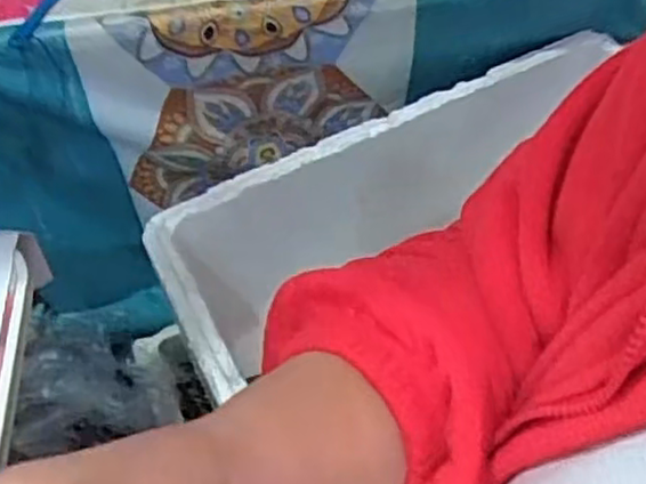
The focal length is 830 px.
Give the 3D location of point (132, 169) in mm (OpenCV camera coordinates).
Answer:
(-201, -77, 872)

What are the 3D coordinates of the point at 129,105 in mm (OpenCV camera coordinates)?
(-184, -130, 782)

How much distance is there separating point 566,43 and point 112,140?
1.555 ft

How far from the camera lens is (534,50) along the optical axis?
84.8cm

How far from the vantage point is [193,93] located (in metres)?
0.80

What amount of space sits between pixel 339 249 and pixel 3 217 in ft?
1.17

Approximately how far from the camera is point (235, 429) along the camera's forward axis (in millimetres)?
257

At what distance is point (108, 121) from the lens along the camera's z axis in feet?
2.60

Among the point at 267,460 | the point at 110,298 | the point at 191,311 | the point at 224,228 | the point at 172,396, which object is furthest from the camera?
the point at 110,298

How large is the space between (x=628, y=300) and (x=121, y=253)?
780 millimetres

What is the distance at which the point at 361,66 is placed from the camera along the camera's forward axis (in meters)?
0.83

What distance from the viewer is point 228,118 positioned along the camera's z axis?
0.83 meters

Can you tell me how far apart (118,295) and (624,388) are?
809mm

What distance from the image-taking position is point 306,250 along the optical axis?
2.767 feet

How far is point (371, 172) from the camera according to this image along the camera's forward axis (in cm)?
79.7

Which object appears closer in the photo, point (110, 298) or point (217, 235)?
point (217, 235)

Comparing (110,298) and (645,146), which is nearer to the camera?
(645,146)

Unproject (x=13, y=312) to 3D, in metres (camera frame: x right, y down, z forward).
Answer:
(-0.192, 0.043, 0.517)

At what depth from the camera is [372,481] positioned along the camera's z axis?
11.69 inches

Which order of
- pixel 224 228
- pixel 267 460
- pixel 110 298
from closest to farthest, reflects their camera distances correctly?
pixel 267 460 < pixel 224 228 < pixel 110 298

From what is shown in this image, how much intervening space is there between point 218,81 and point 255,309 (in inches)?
9.48

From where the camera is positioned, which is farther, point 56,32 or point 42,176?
point 42,176

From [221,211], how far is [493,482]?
0.49 m
